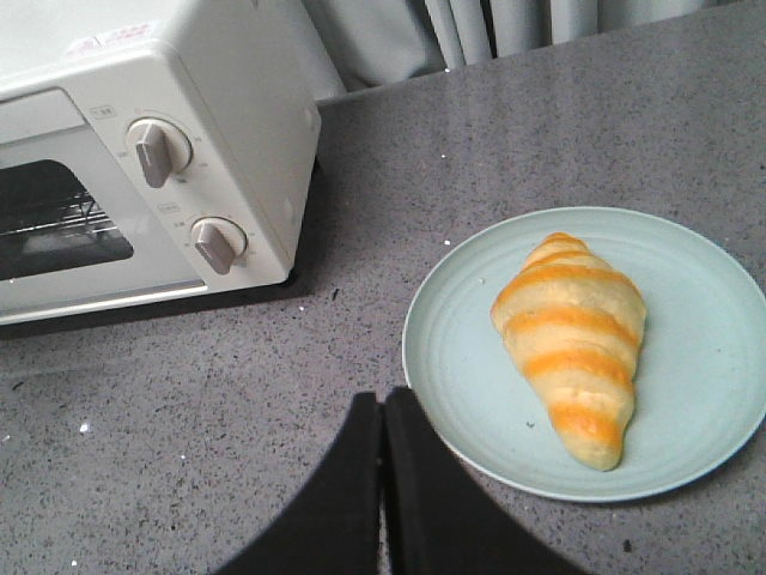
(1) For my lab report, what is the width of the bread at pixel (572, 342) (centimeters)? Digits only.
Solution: 7.9
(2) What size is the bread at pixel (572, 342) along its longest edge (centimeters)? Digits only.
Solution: 11.4
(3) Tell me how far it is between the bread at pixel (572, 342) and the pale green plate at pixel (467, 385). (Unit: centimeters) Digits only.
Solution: 7.3
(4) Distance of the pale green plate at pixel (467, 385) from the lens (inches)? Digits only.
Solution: 13.9
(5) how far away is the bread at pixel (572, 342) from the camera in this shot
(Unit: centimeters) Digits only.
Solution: 30.9
